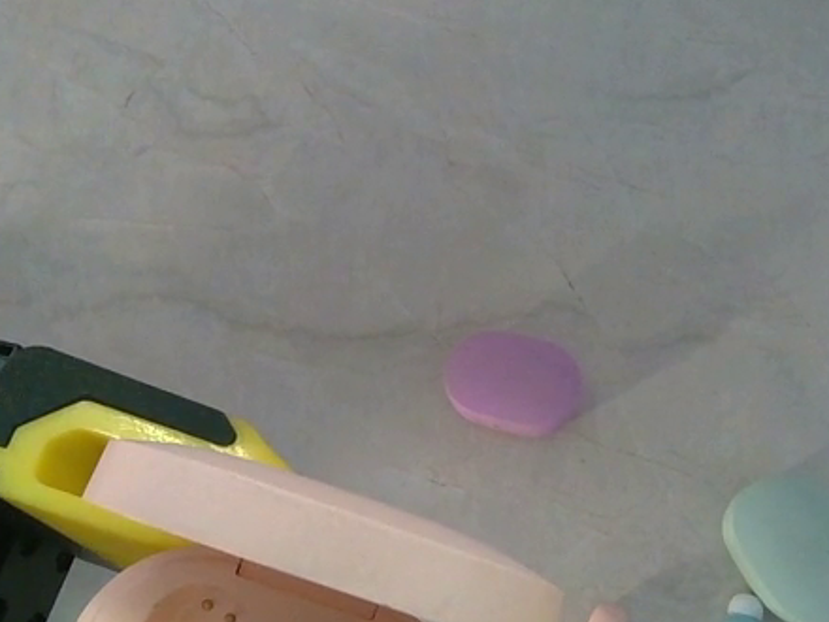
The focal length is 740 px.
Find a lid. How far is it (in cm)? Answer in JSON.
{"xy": [325, 536], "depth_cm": 7.5}
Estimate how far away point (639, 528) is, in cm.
31.3
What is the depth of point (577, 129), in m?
0.376
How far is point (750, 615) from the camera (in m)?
0.285
